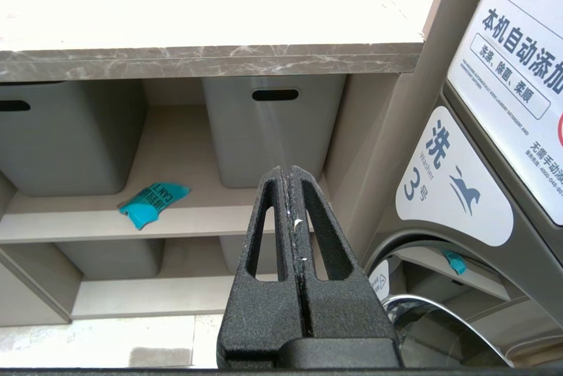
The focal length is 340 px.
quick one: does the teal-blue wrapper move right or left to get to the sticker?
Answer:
right
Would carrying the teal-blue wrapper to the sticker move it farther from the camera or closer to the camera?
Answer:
closer
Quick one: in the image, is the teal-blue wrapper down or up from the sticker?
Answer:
down
